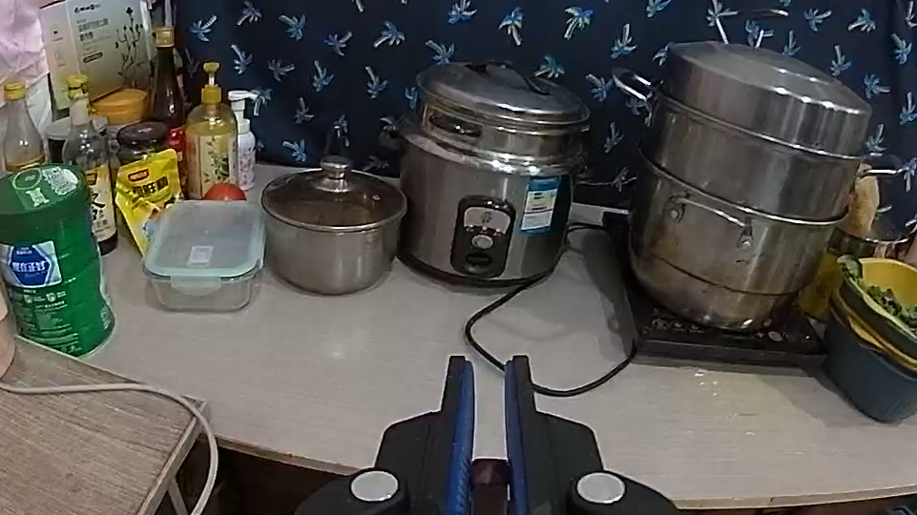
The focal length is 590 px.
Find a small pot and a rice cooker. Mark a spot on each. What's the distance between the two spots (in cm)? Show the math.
Small pot: pixel (330, 222), depth: about 68.4 cm
Rice cooker: pixel (494, 140), depth: about 70.2 cm
Difference in the image plane: about 21.9 cm
Depth difference = 70.2 - 68.4 = 1.8 cm
Straight-line distance = sqrt(difference in the image plane^2 + depth difference^2) = sqrt(21.9^2 + 1.8^2) = 22.0 cm
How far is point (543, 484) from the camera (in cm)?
8.3
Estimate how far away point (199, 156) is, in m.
0.805
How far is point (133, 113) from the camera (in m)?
0.783
